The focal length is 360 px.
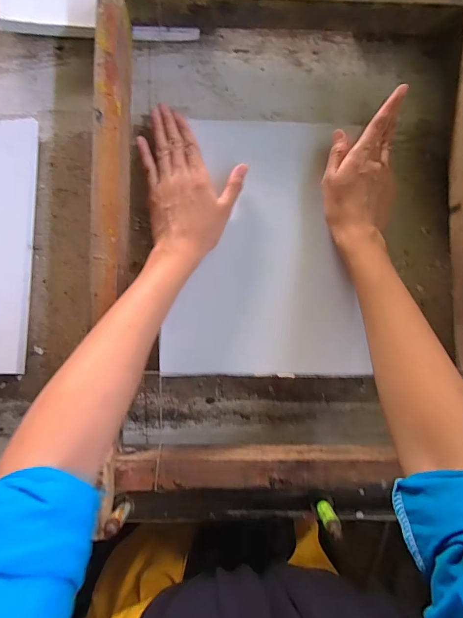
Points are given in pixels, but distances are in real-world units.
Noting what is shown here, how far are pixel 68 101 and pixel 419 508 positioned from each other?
50.1 centimetres

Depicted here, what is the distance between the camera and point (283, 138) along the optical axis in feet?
1.291

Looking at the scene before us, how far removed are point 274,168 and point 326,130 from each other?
0.070 meters

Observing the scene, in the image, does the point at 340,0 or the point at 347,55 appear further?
the point at 347,55

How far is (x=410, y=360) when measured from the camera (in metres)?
0.281

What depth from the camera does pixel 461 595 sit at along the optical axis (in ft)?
0.626

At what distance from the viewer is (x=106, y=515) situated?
1.055ft

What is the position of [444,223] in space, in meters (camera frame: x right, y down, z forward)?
(0.232, -0.094, 0.387)

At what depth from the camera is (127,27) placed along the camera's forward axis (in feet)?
1.200

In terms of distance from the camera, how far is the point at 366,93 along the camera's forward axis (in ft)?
1.316

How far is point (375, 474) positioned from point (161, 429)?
21.5cm

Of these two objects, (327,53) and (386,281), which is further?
(327,53)

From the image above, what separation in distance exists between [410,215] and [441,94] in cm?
14.3

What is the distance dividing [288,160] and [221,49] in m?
0.151

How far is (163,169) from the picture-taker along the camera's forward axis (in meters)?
0.371

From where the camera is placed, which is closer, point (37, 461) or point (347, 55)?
point (37, 461)

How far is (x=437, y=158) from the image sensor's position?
39.8cm

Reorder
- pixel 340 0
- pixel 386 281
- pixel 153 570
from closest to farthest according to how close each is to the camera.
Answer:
pixel 386 281
pixel 340 0
pixel 153 570

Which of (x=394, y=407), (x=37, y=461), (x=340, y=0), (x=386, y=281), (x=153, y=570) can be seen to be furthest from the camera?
(x=153, y=570)

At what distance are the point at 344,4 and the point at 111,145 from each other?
0.275m

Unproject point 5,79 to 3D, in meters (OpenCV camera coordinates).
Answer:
(-0.253, -0.258, 0.396)

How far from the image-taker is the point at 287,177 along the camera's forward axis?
1.285 feet

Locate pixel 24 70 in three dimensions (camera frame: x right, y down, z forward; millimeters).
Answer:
(-232, -268, 397)
